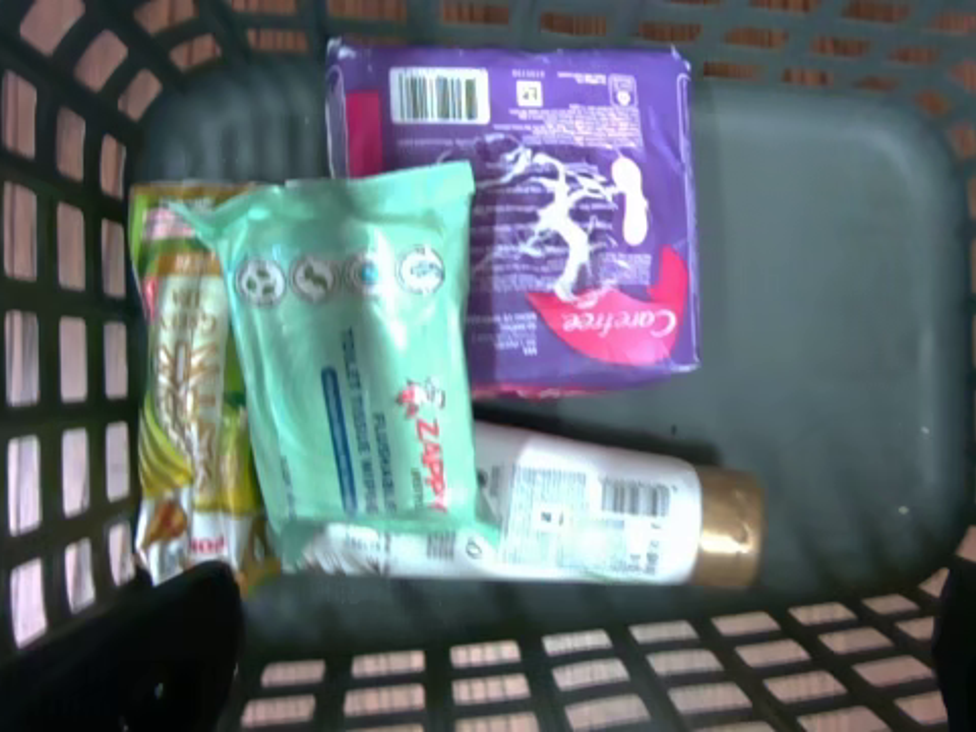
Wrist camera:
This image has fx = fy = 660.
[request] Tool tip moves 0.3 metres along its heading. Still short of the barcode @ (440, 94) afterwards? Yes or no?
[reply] no
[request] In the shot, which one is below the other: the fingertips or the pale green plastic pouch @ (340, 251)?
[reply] In the shot, the fingertips are below the pale green plastic pouch @ (340, 251).
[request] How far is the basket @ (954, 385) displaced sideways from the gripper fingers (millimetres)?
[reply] 184 millimetres right, more or less.
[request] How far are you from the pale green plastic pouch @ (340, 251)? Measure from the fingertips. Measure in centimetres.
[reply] The gap is 13.9 centimetres.
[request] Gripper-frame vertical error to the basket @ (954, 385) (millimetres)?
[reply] It's 75 millimetres down.
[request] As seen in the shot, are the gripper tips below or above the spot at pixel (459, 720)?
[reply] In the shot, the gripper tips are above the spot at pixel (459, 720).
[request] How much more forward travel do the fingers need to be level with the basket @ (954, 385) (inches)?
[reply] The basket @ (954, 385) is 8.3 inches ahead.
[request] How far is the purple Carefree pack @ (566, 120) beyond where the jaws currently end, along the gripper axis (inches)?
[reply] 6.9 inches along the approach axis.
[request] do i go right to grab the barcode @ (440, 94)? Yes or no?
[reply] no
